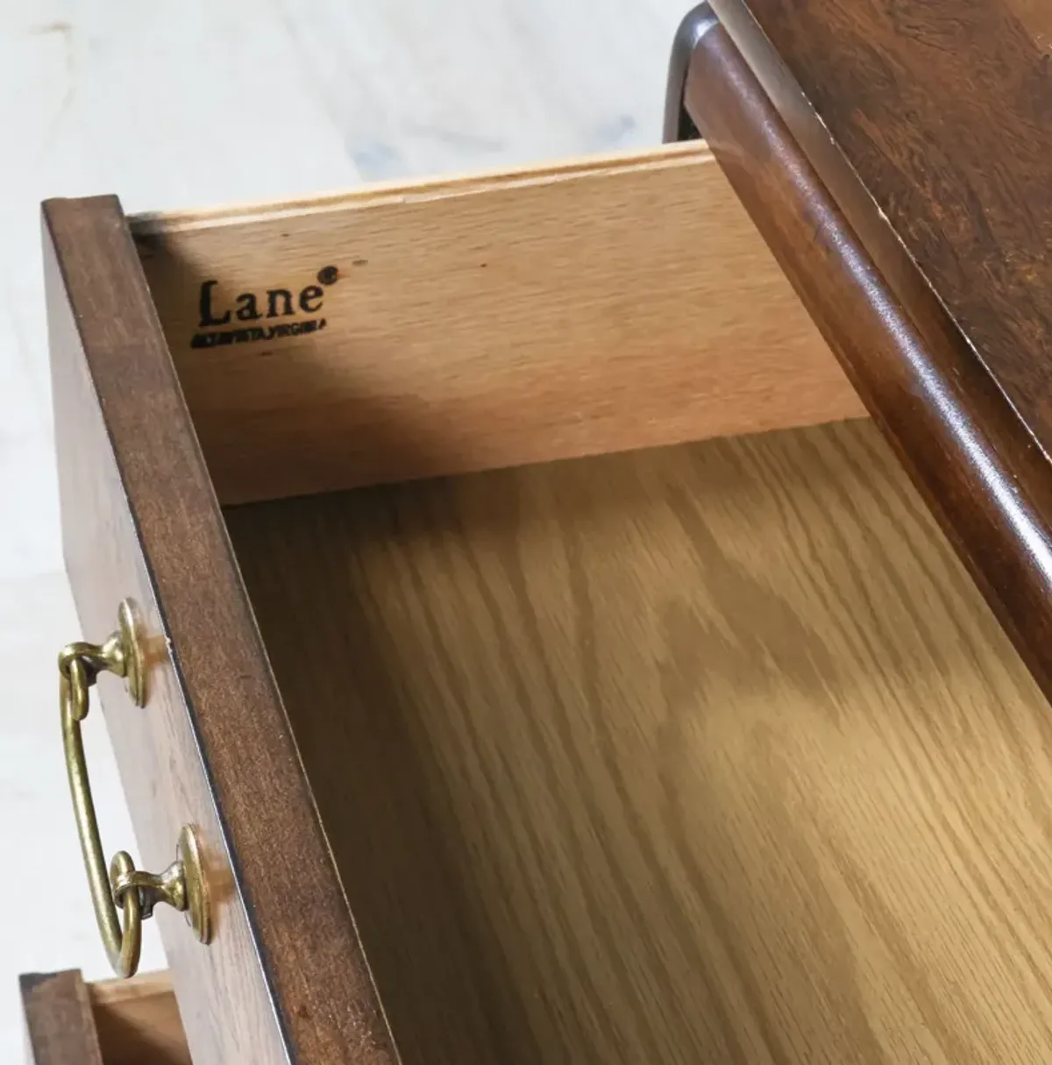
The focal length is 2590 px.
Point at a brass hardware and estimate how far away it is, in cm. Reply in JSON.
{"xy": [123, 868], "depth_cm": 64.7}
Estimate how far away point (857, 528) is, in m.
0.885
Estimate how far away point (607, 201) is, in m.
0.807
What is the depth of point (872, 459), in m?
0.902
